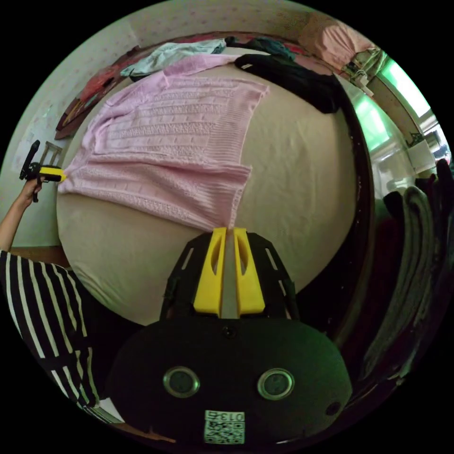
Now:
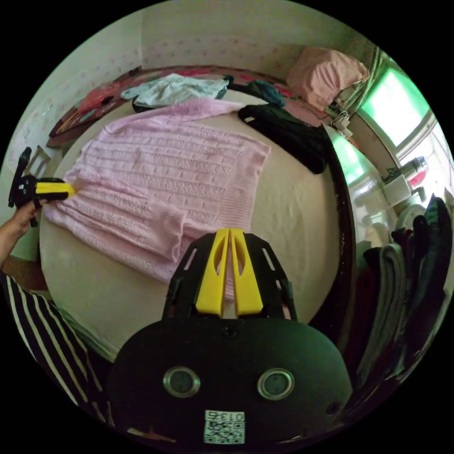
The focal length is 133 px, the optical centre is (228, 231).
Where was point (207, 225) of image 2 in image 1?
[194, 157]
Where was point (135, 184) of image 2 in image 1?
[133, 136]
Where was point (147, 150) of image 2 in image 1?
[144, 107]
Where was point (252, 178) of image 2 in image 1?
[246, 112]
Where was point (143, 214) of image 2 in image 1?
[137, 158]
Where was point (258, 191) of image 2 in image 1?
[252, 123]
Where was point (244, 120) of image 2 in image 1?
[241, 67]
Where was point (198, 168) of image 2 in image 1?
[189, 110]
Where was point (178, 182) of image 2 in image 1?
[170, 125]
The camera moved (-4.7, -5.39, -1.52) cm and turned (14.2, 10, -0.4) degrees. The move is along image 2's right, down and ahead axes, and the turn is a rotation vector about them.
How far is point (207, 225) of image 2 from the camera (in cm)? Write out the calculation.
Match in image 1: (194, 157)
Lens distortion: too large to triangulate
Depth ≈ 19.3 cm
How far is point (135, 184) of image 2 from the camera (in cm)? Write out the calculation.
Match in image 1: (133, 136)
Lens distortion: too large to triangulate
Depth ≈ 19.7 cm
